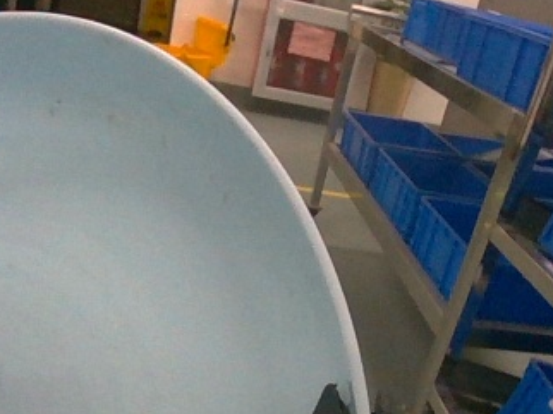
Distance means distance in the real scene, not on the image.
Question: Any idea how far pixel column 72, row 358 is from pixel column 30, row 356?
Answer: 0.4 inches

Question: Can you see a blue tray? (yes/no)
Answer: yes

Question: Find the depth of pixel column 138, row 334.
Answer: 4.9 inches

